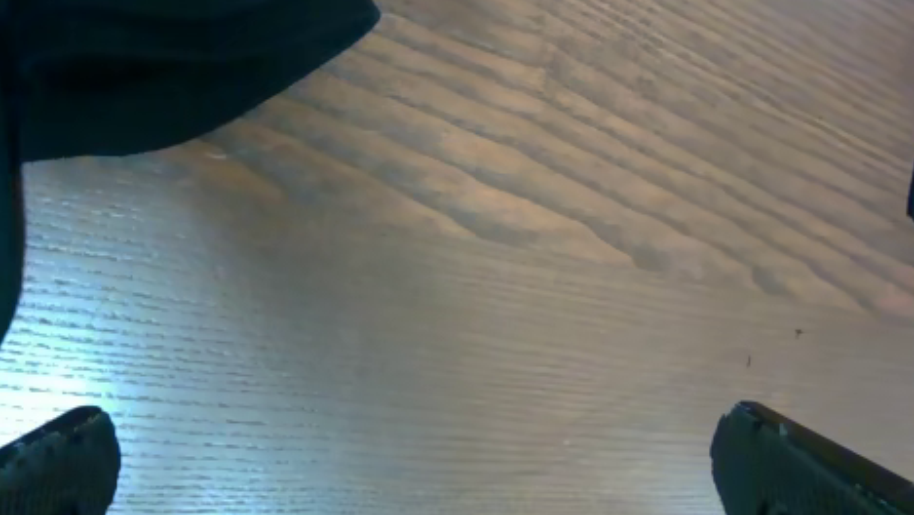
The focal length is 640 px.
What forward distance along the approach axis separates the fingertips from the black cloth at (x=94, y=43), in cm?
10 centimetres
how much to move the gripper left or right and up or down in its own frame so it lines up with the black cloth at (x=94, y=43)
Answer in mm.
86 millimetres to the left, then 39 millimetres up
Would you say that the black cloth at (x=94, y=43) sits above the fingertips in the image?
yes
